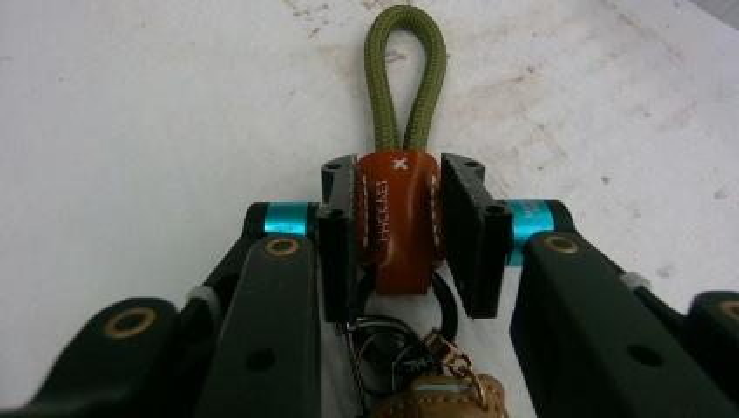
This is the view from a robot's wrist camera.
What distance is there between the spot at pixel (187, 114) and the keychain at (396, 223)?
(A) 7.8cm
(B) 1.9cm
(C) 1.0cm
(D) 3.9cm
A
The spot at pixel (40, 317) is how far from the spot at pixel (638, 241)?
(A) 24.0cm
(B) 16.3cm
B
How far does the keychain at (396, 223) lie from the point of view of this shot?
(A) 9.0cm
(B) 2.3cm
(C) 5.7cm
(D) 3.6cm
A
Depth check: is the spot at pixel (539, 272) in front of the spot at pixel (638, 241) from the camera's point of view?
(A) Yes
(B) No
A
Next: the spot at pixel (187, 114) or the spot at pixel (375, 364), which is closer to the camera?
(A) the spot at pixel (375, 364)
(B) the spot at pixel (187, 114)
A
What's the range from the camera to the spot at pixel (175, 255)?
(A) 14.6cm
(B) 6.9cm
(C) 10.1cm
C
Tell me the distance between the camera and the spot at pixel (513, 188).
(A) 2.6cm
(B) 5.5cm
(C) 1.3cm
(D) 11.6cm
D
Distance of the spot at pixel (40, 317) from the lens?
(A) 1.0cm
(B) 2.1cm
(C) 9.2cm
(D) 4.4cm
C
